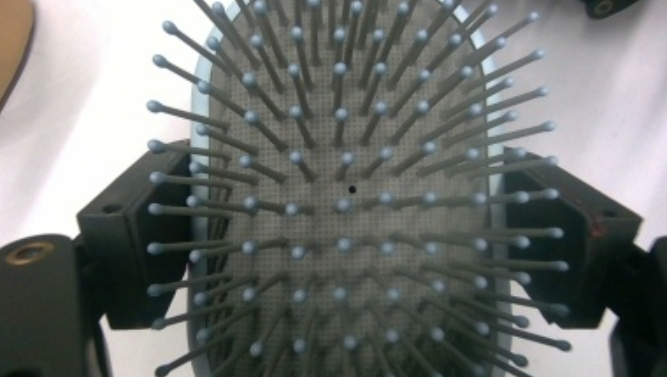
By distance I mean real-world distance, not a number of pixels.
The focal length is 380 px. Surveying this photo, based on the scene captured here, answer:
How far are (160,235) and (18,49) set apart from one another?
13.0 cm

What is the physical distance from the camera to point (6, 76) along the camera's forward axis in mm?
146

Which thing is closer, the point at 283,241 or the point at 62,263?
the point at 62,263

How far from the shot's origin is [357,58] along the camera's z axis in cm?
9.4

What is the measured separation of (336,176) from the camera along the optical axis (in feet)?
0.298

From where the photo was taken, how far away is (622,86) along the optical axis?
14.7cm

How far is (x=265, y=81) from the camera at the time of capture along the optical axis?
0.314ft

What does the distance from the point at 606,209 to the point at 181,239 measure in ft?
0.292

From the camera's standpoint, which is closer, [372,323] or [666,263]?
[666,263]

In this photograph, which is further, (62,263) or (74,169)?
(74,169)

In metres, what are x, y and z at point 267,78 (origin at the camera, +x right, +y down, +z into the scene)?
(-0.017, -0.028, 0.096)

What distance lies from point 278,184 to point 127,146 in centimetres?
9.2

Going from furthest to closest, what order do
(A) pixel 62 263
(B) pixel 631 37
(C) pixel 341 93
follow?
(B) pixel 631 37 → (C) pixel 341 93 → (A) pixel 62 263

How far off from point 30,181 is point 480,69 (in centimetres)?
17.3

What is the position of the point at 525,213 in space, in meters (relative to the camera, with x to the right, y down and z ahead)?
(0.045, 0.006, 0.090)

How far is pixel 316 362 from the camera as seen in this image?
0.290ft

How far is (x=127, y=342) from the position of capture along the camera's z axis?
146mm

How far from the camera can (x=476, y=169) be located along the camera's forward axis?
9.2 cm

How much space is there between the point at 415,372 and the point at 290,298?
0.034 meters

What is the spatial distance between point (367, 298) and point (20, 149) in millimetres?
157

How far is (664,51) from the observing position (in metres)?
0.148

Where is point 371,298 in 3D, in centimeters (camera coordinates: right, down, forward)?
(0.9, 2.6, 8.9)

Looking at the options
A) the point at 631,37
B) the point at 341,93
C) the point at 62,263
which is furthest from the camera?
the point at 631,37
